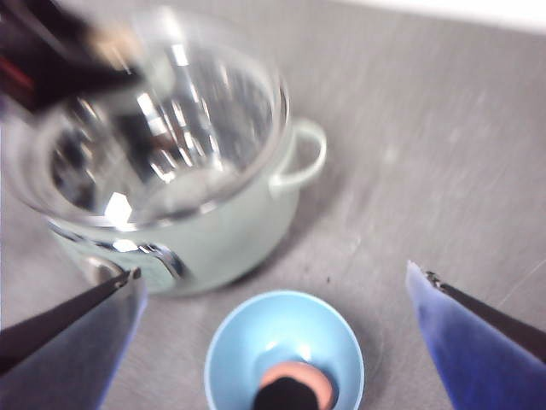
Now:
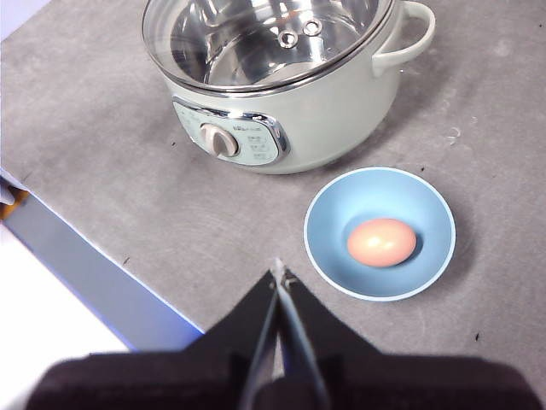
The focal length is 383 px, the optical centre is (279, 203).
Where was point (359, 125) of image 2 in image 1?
[262, 243]
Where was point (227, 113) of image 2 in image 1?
[112, 244]
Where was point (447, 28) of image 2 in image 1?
[341, 133]
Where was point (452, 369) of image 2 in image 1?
on the gripper
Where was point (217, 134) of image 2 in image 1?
[101, 266]
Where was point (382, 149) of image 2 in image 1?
[288, 259]
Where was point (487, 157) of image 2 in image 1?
[387, 266]
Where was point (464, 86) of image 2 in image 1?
[360, 193]
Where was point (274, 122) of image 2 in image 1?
[167, 251]
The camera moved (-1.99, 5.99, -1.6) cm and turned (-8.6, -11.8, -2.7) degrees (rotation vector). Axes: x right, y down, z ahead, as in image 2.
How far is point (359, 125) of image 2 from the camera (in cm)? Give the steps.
Same point in image 1: (262, 243)
Lens distortion: small
With the camera's turn undone = (262, 243) rotated by (8.6, 11.8, 2.7) degrees = (341, 186)
Parallax in y = 186 - 125 = 61 px
Pixels from centre = 186 - 203 = -17 px
Depth = (focal length * move down - pixels from centre * move ahead) / parallax = (383 * 5.99 - (-17) * (-1.6)) / 61 = (2294.17 - 27.2) / 61 = 2266.97 / 61 = 37.2 cm
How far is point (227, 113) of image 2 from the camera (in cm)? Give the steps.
Same point in image 1: (112, 244)
Lens distortion: small
With the camera's turn undone = (112, 244) rotated by (8.6, 11.8, 2.7) degrees = (199, 180)
Parallax in y = 180 - 113 = 67 px
Pixels from centre = 180 - 203 = -23 px
Depth = (focal length * move down - pixels from centre * move ahead) / parallax = (383 * 5.99 - (-23) * (-1.6)) / 67 = (2294.17 - 36.8) / 67 = 2257.37 / 67 = 33.7 cm
